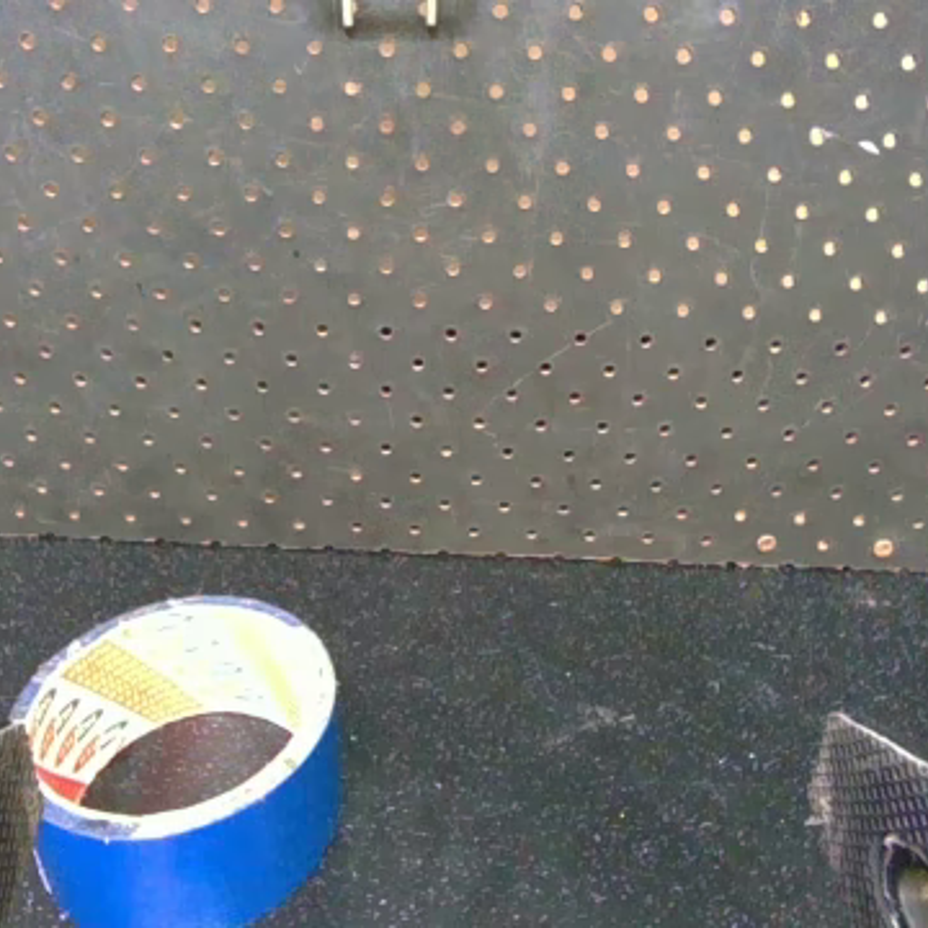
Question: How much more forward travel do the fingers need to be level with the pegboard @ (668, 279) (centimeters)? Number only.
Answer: 24.3

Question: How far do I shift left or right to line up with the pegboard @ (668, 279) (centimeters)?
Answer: 8.7 right

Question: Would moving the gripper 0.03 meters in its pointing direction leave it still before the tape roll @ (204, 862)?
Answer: yes

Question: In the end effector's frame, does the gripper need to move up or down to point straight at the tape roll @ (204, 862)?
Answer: down

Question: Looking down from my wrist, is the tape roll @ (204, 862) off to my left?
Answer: yes

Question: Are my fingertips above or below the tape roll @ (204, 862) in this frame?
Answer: above

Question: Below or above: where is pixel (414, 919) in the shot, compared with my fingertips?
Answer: below

